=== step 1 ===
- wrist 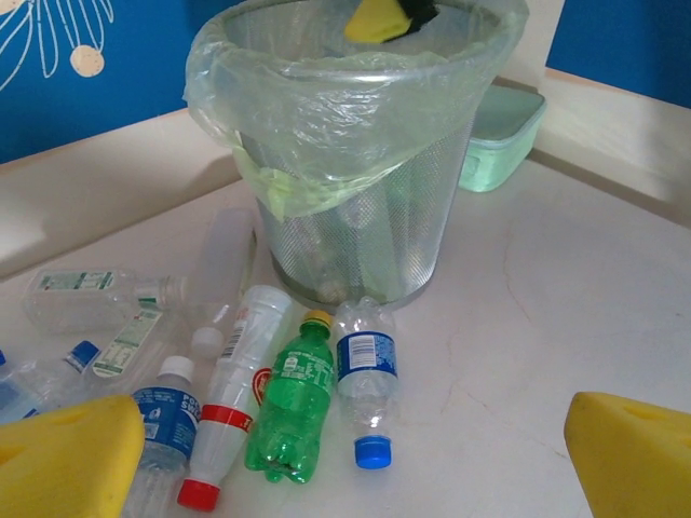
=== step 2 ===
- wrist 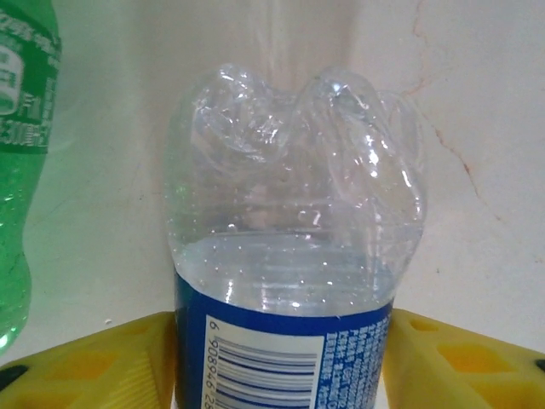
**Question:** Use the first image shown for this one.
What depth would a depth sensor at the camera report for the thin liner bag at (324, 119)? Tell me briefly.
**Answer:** About 28.8cm from the camera.

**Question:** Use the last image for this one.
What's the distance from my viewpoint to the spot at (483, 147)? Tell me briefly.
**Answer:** Estimated at 11.7cm.

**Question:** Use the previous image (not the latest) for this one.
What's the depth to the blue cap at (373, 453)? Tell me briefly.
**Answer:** The camera is 34.3cm from the blue cap at (373, 453).

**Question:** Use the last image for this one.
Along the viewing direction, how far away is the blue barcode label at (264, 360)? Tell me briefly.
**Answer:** 6.8cm, roughly.

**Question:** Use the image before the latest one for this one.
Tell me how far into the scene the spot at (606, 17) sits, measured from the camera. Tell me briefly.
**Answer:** Somewhere near 62.5cm.

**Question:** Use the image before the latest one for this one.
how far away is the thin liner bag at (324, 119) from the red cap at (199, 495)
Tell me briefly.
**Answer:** Approximately 29.9cm.

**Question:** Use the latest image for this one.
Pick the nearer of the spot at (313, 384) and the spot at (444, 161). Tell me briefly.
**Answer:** The spot at (313, 384), it seems.

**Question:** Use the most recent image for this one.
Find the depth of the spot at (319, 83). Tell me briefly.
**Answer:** Roughly 11.1cm from the viewpoint.

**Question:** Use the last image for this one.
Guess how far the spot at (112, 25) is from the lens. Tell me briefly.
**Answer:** Estimated at 10.4cm.

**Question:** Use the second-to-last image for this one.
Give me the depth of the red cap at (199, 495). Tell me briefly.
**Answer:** I'd estimate 32.7cm.

